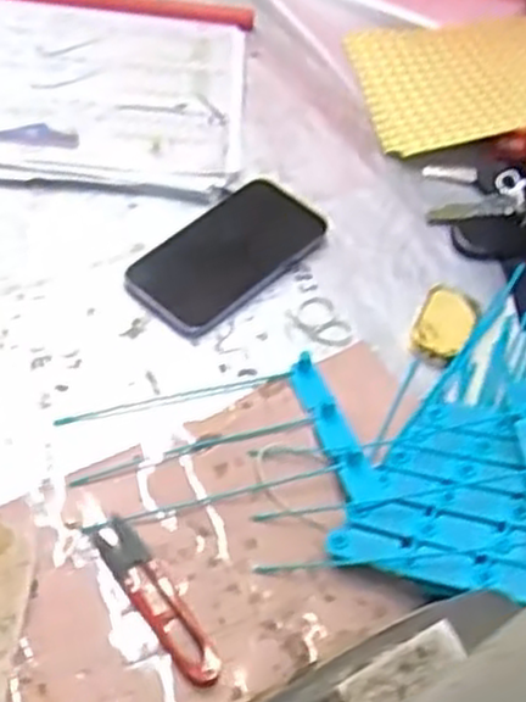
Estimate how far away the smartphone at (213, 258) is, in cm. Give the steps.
Opposite edges: (150, 312), (299, 202)
Physical size across the view ≈ 12.8 cm
Size in pixels = √((299 - 150)² + (312 - 202)²) = 185 px
Focal length ≈ 910 px
Distance = focal length × physical size / size in pixels = 910 × 12.8 / 185 = 63.0 cm
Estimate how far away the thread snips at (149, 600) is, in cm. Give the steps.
Opposite edges: (102, 523), (215, 683)
Physical size across the view ≈ 10.1 cm
Size in pixels = √((215 - 102)² + (683 - 523)²) = 196 px
Distance = focal length × physical size / size in pixels = 910 × 10.1 / 196 = 46.9 cm
